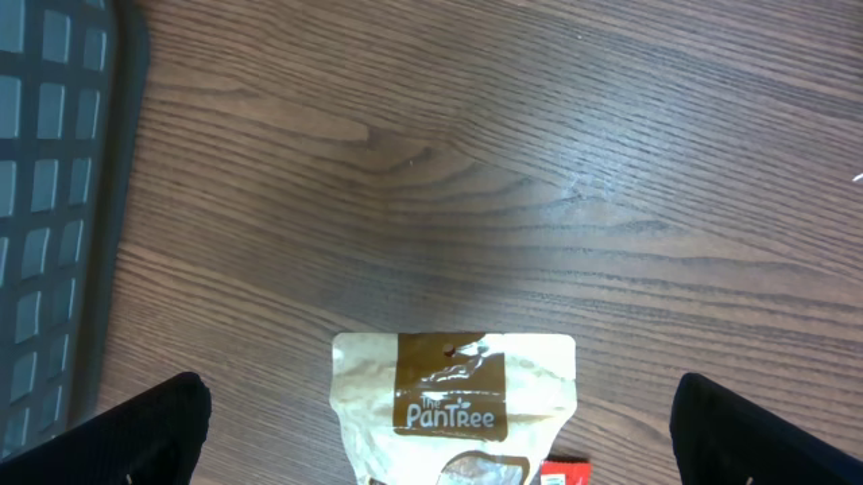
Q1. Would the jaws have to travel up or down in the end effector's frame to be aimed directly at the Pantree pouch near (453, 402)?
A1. down

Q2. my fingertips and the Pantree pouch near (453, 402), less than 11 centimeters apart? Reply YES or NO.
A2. NO

